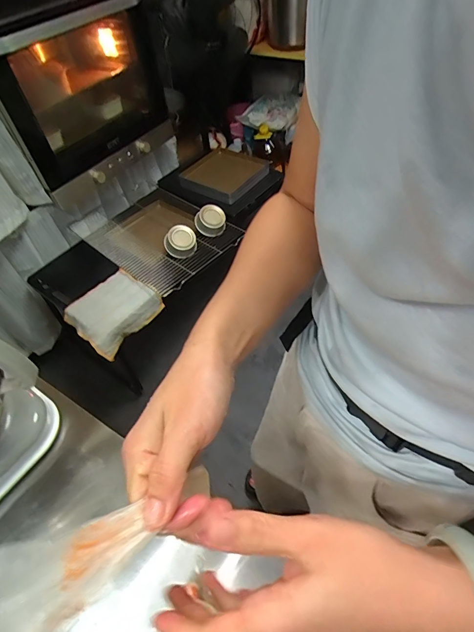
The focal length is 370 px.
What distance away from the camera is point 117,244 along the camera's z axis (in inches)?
57.60

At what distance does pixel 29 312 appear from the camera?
5.114 ft

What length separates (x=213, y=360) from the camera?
0.238 metres

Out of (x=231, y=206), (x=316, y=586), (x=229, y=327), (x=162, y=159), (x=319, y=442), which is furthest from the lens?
(x=162, y=159)

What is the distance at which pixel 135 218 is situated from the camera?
5.224ft

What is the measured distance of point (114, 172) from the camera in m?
1.526

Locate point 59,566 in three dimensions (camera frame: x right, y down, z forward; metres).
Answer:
(-0.084, 0.118, 0.172)

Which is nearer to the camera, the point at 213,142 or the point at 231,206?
the point at 231,206

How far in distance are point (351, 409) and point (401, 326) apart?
142mm

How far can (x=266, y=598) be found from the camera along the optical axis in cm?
18.4

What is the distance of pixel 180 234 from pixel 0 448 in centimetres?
93.9

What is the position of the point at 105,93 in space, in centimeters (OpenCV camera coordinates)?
(-61.1, -103.9, 170.7)

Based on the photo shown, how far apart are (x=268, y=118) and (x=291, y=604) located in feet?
8.315

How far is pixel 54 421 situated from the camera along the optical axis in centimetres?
53.3

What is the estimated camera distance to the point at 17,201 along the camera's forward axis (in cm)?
132.8

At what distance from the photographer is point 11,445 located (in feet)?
1.590

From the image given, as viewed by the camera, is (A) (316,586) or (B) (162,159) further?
(B) (162,159)

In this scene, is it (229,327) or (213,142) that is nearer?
(229,327)

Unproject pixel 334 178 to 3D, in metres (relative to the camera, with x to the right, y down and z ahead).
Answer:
(0.063, -0.088, 0.234)

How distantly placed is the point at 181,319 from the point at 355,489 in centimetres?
125.7

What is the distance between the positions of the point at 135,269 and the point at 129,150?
0.591 m

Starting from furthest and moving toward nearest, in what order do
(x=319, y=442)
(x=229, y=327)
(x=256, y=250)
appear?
(x=319, y=442), (x=256, y=250), (x=229, y=327)

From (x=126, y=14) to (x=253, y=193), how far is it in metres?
0.873
